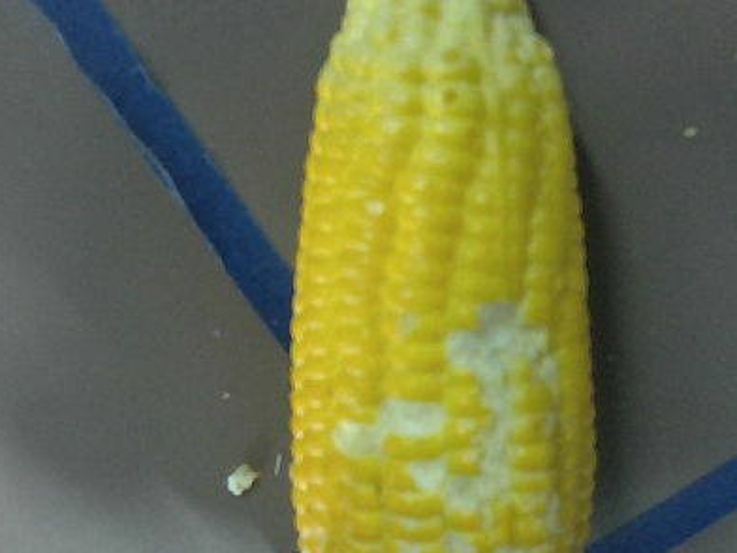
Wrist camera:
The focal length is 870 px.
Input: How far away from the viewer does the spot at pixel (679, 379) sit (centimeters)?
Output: 17 cm or so.
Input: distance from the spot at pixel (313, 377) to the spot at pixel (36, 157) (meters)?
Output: Close to 0.07 m.
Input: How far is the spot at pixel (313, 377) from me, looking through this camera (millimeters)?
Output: 131 mm, roughly.
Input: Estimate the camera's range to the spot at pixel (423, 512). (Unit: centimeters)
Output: Approximately 13 cm.
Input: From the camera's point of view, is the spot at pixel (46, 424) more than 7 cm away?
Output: Yep
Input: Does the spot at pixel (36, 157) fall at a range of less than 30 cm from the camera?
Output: Yep
